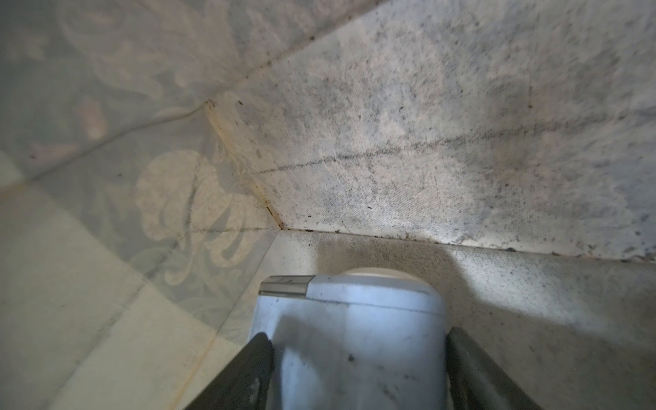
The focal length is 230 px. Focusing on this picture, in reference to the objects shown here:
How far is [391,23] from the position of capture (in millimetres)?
78

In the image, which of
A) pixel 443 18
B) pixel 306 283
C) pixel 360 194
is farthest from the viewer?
pixel 360 194

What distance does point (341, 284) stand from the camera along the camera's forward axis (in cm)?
8.5

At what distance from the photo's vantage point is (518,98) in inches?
3.00

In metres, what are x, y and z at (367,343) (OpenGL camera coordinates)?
(0.011, -0.042, -0.077)

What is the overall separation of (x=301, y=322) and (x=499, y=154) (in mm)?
97

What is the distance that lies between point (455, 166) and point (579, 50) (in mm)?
46

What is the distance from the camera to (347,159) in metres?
0.123

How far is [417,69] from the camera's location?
84mm

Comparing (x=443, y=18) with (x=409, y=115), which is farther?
(x=409, y=115)

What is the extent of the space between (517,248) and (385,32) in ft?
0.348

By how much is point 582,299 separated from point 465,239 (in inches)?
1.80

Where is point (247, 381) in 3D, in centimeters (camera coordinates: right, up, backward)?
(-2.8, -5.1, -7.3)

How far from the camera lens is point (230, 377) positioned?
0.069 metres

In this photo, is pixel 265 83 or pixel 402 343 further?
pixel 265 83

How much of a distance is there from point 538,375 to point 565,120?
0.290ft

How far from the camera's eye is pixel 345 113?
10.6cm

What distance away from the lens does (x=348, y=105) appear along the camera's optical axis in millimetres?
103

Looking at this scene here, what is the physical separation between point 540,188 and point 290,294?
4.20 inches

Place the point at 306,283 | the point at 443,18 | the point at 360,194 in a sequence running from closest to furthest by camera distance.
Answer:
the point at 443,18, the point at 306,283, the point at 360,194

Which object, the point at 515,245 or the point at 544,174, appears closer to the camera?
the point at 544,174

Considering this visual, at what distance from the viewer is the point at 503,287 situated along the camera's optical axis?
4.14 inches

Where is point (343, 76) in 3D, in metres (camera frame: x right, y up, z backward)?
(0.004, 0.052, -0.096)
